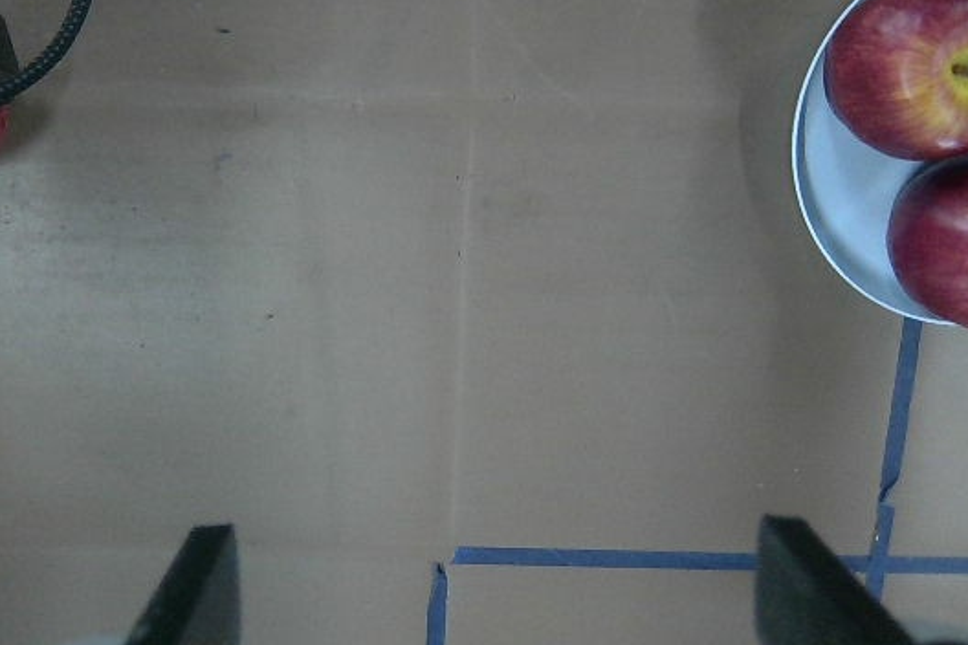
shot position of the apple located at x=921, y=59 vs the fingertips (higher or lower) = higher
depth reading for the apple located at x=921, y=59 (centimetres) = 34.4
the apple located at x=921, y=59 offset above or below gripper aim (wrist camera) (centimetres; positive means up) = 10.8
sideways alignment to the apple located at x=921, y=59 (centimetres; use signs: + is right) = 18.7
